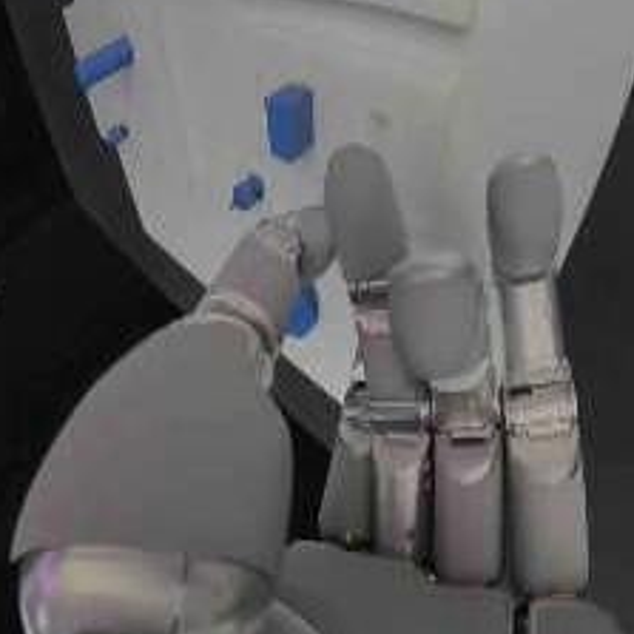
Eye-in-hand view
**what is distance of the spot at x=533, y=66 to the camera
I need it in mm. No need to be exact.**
92 millimeters.

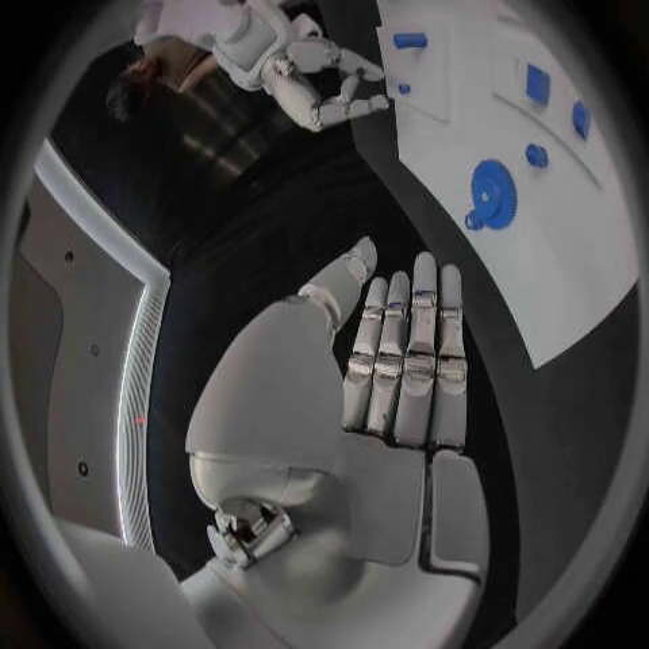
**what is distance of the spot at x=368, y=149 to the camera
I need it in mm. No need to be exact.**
468 millimeters.

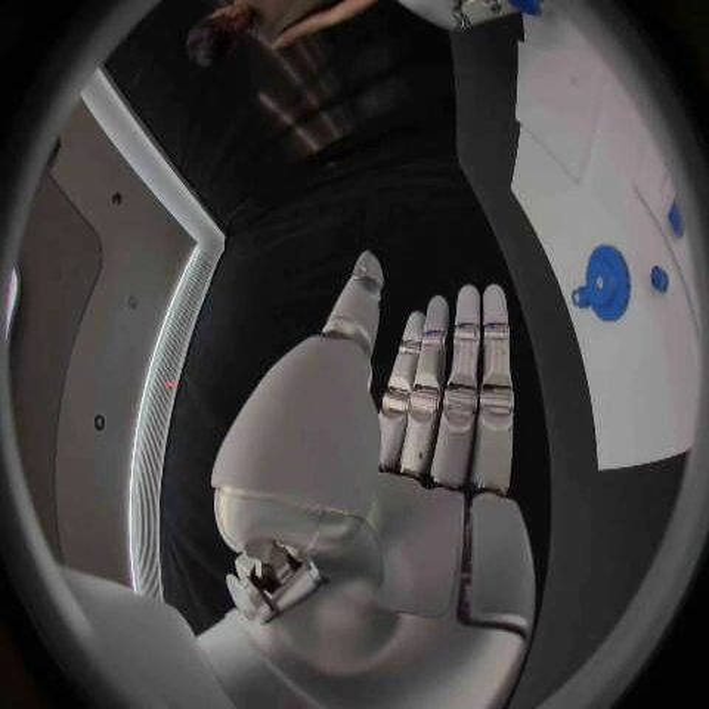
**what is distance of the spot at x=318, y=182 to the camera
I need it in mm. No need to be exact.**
1062 millimeters.

